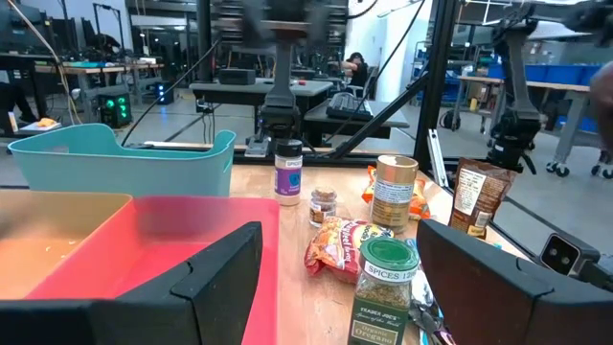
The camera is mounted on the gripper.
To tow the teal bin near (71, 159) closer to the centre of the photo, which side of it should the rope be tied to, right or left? Right.
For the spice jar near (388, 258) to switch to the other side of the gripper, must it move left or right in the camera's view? Left.
